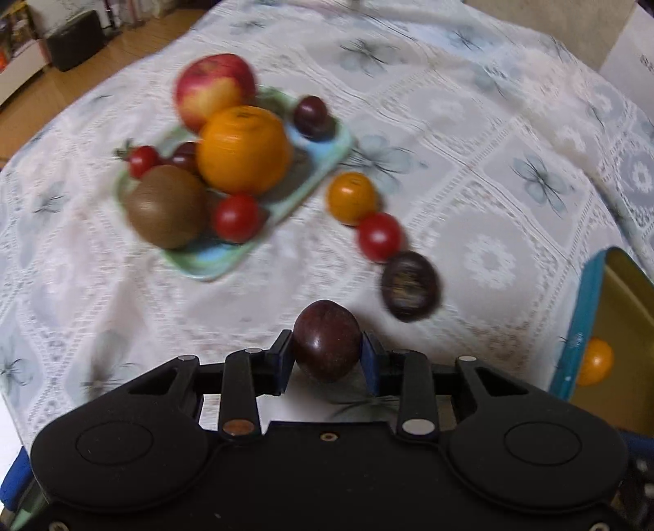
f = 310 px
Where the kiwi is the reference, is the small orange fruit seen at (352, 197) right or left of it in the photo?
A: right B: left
A
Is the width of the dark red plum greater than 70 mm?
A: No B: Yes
A
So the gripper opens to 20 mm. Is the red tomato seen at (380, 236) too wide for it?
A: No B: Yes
B
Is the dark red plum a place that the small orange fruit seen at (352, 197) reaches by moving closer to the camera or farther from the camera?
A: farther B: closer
B
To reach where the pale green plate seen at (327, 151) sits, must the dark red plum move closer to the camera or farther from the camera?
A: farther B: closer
A
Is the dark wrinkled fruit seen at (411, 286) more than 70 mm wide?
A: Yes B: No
B
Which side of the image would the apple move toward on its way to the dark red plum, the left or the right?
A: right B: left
A
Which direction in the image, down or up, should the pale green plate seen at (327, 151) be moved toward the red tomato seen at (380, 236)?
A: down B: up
A
